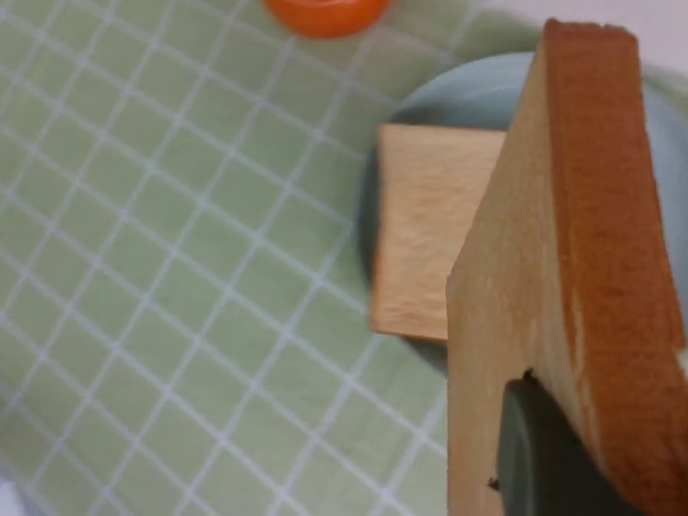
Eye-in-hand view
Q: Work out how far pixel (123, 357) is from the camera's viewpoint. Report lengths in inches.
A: 17.2in
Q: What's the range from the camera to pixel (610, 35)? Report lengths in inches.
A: 4.5in
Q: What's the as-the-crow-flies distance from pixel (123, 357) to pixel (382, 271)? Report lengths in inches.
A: 7.9in
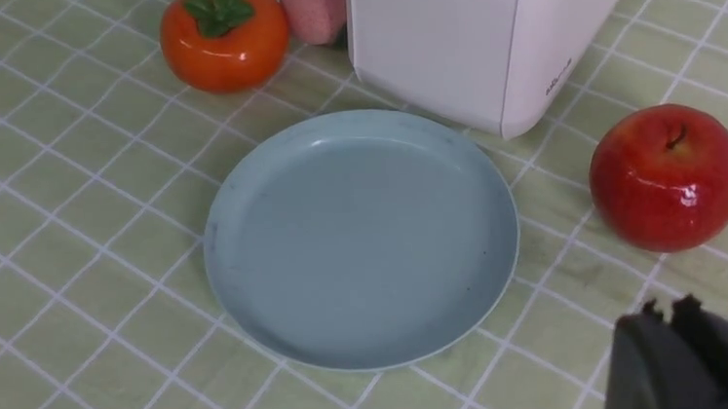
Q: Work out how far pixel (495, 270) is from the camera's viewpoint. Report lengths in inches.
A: 20.5in
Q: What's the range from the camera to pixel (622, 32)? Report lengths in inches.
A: 25.3in
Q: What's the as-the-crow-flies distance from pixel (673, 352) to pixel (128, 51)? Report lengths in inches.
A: 24.8in
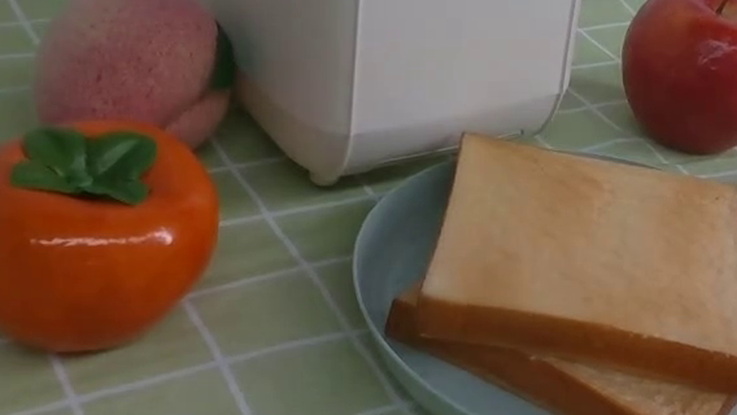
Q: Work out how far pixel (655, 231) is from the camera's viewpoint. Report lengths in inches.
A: 16.5in
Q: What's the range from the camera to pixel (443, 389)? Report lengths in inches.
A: 14.6in
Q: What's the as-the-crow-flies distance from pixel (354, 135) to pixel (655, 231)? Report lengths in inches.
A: 4.7in
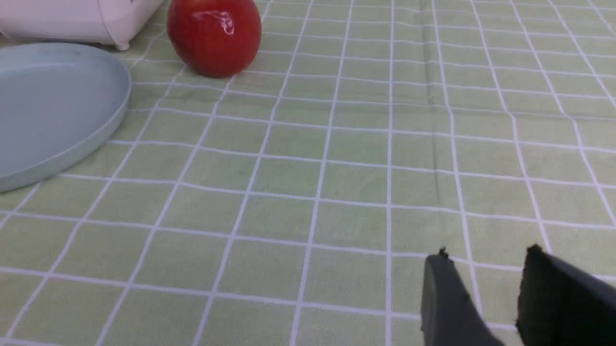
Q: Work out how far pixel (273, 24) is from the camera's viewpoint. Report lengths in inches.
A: 19.3in
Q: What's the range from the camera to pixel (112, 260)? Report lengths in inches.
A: 10.2in
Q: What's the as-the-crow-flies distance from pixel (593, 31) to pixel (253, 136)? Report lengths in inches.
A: 15.6in
